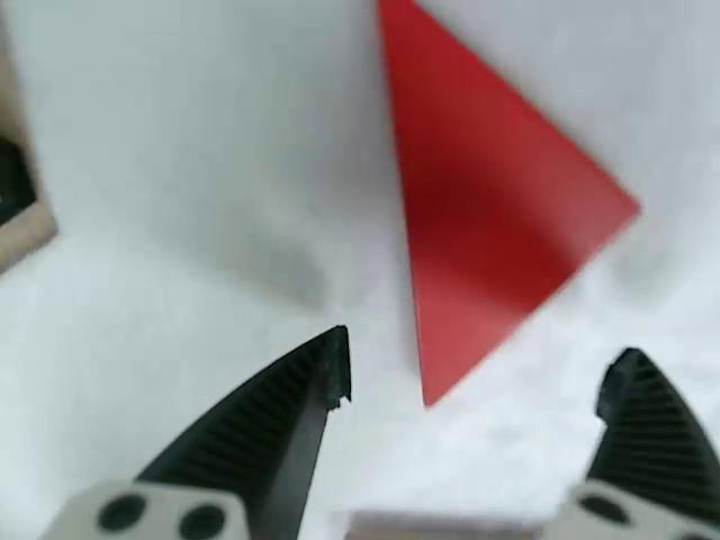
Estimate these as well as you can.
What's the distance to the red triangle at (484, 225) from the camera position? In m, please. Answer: 0.12 m
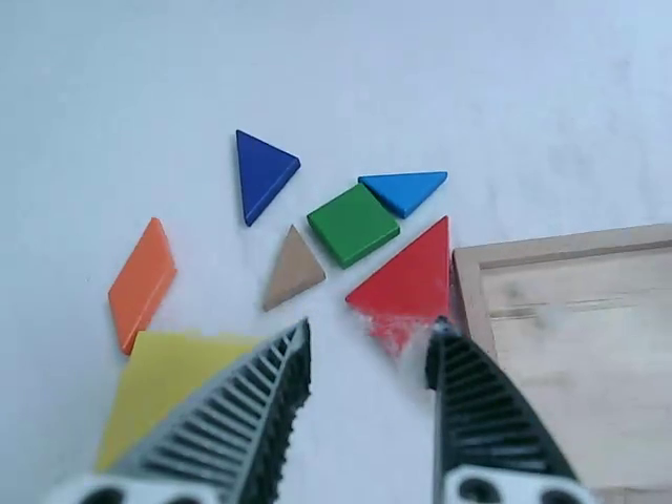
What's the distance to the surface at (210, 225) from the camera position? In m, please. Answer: 0.25 m
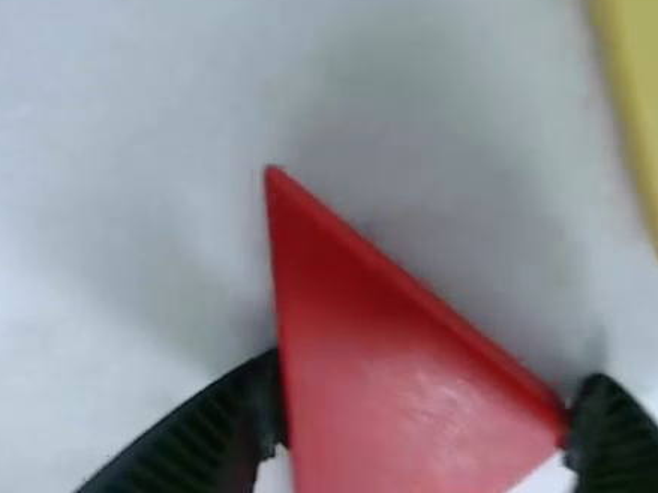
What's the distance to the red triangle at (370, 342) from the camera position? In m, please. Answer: 0.12 m
